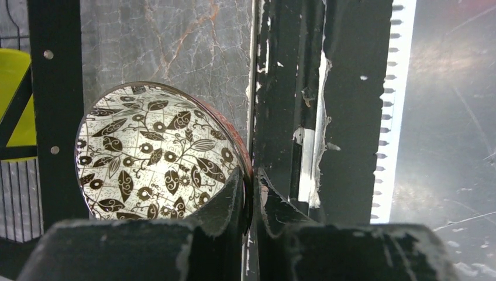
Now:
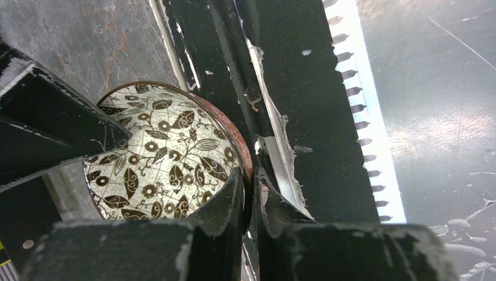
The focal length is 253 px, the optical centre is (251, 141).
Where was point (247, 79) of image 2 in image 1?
[309, 81]
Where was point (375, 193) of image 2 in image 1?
[374, 195]
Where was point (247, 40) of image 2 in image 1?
[323, 52]
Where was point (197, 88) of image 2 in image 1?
[265, 72]
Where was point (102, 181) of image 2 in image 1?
moved
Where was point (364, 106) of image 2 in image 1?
[389, 130]
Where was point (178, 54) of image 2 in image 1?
[259, 41]
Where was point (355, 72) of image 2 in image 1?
[391, 104]
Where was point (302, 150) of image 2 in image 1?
[333, 147]
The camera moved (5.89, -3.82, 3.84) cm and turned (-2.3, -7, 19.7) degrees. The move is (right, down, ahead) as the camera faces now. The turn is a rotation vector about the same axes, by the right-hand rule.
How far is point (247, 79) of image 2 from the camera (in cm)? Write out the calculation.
Same point in image 1: (309, 81)
Lens distortion: small
Corrected for the turn = (309, 81) rotated by (2.3, 7, -19.7) degrees = (316, 46)
Disparity in x = 316 − 247 = 69 px
Pixels from centre = 316 − 251 = 65 px
Depth = (focal length × move right − pixels from centre × move ahead) / disparity = (253 × 5.89 − 65 × 3.84) / 69 = (1490.17 − 249.6) / 69 = 1240.57 / 69 = 18.0 cm
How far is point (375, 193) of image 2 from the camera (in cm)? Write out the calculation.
Same point in image 1: (374, 195)
Lens distortion: small
Corrected for the turn = (374, 195) rotated by (2.3, 7, -19.7) degrees = (424, 135)
Disparity in y = 135 − 193 = -58 px
Pixels from centre = 135 − 141 = -6 px
Depth = (focal length × move down − pixels from centre × move ahead) / disparity = (253 × (-3.82) − (-6) × 3.84) / (-58) = (-966.46 − (-23.04)) / (-58) = -943.42 / (-58) = 16.3 cm
